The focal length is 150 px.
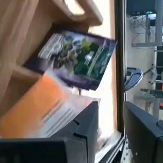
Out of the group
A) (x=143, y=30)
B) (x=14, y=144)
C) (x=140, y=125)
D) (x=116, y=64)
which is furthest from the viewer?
(x=143, y=30)

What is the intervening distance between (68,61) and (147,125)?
96mm

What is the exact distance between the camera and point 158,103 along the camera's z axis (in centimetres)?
310.8

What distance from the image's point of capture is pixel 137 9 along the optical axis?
7.965 ft

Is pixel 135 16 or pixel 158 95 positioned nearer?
pixel 135 16

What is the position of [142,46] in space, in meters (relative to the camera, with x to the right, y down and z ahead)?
(1.293, -0.740, 2.937)

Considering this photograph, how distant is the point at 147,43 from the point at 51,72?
10.299ft

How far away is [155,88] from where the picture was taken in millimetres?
3889

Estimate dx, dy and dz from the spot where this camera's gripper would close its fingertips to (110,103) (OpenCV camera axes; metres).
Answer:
(0.046, 0.035, 0.236)

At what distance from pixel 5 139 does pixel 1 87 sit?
7.4cm

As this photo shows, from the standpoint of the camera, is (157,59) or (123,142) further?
(157,59)

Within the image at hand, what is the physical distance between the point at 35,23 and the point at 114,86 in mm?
250

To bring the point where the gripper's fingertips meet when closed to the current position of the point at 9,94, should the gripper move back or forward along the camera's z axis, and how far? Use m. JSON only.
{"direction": "forward", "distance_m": 0.033}

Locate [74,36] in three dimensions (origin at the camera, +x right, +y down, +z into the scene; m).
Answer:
(-0.007, -0.048, 0.157)

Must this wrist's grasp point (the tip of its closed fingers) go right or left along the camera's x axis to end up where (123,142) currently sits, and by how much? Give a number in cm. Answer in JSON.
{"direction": "right", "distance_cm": 9.2}

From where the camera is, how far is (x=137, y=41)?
3097mm

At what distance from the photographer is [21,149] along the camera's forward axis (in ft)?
0.117

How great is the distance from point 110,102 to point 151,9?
257.8 centimetres

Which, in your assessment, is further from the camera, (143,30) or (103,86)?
(143,30)

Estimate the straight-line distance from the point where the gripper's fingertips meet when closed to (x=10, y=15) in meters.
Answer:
0.099

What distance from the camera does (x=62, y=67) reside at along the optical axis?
0.140m

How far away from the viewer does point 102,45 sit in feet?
0.486

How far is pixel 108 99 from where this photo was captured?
13.25 inches

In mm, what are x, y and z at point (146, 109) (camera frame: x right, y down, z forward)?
(1622, 712, 3492)

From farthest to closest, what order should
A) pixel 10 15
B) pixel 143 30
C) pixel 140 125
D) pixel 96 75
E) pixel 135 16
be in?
1. pixel 143 30
2. pixel 135 16
3. pixel 96 75
4. pixel 10 15
5. pixel 140 125

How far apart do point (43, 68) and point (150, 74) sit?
4517mm

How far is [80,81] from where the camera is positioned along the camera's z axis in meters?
0.132
